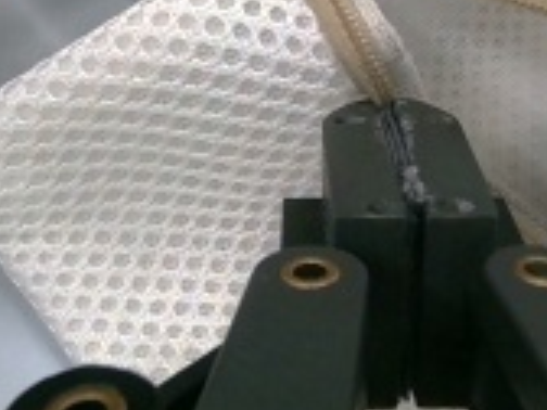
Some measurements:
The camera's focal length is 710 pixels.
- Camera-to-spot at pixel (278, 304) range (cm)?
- 6.7 cm
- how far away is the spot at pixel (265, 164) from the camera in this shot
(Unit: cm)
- 10.7 cm
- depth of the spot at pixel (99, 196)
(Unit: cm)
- 10.5 cm
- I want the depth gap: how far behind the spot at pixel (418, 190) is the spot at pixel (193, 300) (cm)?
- 3.1 cm
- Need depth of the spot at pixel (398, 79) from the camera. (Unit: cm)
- 9.9 cm
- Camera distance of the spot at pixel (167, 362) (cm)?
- 11.1 cm
